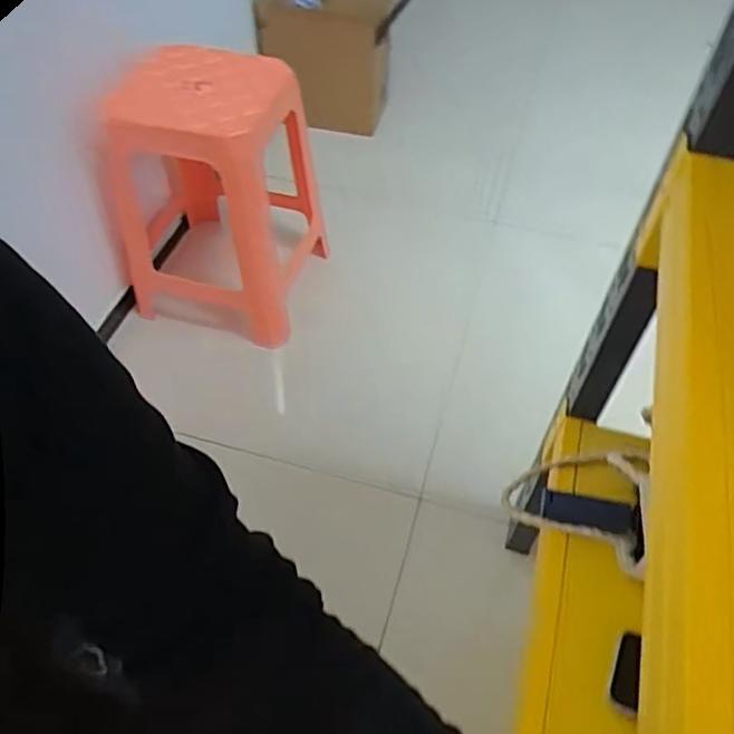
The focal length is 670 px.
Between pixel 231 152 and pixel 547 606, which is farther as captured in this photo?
pixel 231 152

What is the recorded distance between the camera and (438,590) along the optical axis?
1.174 meters

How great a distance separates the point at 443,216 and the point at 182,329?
2.329 feet

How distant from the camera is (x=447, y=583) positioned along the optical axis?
116.7 centimetres

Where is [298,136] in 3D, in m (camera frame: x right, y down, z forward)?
(-0.136, -0.456, 1.319)

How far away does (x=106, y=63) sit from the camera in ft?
3.256

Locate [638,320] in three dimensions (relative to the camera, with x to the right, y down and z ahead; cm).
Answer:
(27.9, -4.8, 68.6)

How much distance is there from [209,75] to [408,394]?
69.1cm

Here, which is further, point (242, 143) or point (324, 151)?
point (324, 151)

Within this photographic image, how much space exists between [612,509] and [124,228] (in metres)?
0.942

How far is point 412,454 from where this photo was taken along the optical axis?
1388 mm

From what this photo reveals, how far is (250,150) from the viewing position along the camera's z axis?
103.8cm

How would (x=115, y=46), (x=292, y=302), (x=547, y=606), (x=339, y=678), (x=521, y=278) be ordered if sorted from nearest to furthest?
1. (x=339, y=678)
2. (x=547, y=606)
3. (x=115, y=46)
4. (x=292, y=302)
5. (x=521, y=278)

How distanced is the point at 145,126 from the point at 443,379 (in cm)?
71.7

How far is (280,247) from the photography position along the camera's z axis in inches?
56.70

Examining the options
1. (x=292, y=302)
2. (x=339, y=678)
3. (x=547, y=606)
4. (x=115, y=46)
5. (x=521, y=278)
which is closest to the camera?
(x=339, y=678)

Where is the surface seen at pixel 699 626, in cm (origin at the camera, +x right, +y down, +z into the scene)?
(18.4, 14.4, 36.9)

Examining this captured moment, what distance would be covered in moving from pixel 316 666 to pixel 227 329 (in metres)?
1.074

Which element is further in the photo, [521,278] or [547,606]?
[521,278]

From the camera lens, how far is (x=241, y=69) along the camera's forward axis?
3.508 ft

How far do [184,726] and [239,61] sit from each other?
1021mm

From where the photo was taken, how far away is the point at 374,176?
1.702m

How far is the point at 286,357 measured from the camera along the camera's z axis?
1367 mm
